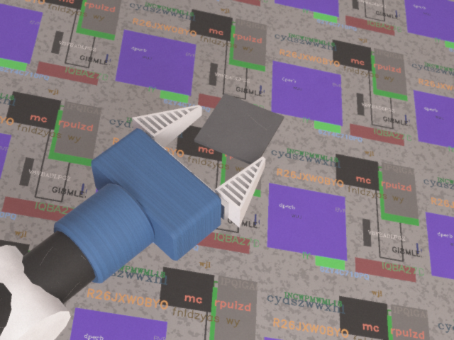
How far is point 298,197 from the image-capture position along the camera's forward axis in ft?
3.29

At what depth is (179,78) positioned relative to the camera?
1.06 metres

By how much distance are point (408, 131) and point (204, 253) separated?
34.2cm

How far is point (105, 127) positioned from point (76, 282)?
31.0 centimetres

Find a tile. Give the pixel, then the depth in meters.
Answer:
(239, 129), 0.824 meters

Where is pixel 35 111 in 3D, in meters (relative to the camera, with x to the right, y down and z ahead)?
(-0.219, -0.067, 0.983)

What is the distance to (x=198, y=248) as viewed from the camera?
3.055ft

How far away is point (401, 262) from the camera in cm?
98.5

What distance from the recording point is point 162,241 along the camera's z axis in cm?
75.9

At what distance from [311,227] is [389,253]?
3.75 inches

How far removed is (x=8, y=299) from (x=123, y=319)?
201 millimetres

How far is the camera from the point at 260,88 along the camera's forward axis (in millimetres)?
1086

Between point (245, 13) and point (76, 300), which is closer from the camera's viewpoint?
point (76, 300)

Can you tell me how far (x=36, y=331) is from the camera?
0.69m

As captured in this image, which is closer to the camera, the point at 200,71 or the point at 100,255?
the point at 100,255

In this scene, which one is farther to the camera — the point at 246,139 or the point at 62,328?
the point at 246,139

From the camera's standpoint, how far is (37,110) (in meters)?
0.98

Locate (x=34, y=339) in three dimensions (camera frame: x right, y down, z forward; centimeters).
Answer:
(-15.7, 13.8, 70.0)
